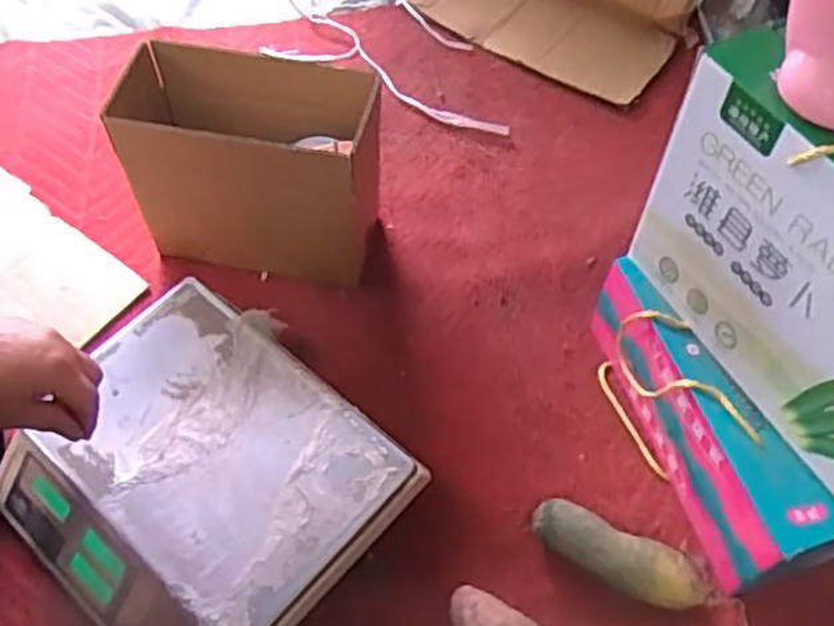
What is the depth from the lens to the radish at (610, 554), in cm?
78.1
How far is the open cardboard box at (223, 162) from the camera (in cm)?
94.3
